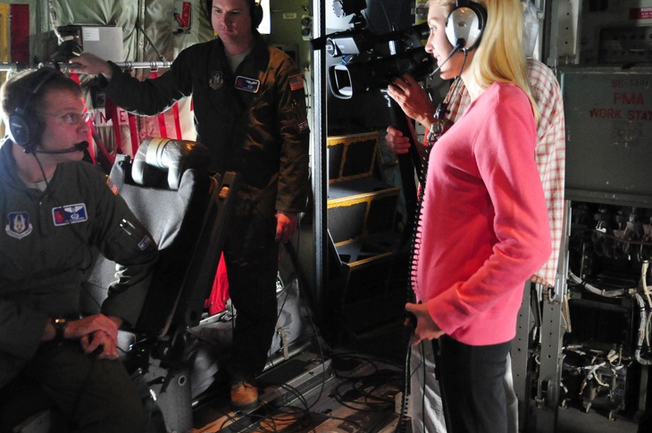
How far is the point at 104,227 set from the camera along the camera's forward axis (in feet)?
8.14

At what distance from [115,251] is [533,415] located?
6.53ft

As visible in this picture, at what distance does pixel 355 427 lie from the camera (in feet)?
11.2

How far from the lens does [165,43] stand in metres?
4.25

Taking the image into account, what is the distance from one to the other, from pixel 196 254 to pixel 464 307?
104 centimetres

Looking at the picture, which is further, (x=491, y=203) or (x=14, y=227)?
(x=14, y=227)

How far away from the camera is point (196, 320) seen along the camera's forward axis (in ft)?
8.15

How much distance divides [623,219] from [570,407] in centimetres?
101

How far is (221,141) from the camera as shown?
135 inches

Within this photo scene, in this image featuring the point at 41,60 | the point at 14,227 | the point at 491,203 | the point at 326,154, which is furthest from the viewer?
the point at 326,154

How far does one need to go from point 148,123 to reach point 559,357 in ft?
8.47

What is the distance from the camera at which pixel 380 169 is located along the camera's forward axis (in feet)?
16.7

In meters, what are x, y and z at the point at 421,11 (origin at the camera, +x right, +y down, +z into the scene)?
(0.42, -0.91, 3.19)

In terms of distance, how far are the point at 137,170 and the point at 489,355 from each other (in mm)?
1541

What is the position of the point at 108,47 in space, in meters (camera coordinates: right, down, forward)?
(-1.16, -0.90, 3.80)

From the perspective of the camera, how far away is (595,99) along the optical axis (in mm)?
2961

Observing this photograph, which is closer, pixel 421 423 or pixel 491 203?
pixel 491 203

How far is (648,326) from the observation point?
3.18 meters

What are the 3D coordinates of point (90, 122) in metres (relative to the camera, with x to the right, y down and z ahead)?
(-1.27, -0.50, 3.84)

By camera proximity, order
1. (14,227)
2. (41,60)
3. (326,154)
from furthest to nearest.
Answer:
(326,154), (41,60), (14,227)

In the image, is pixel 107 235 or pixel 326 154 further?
pixel 326 154

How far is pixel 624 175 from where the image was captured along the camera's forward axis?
116 inches

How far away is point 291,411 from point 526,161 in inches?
87.8
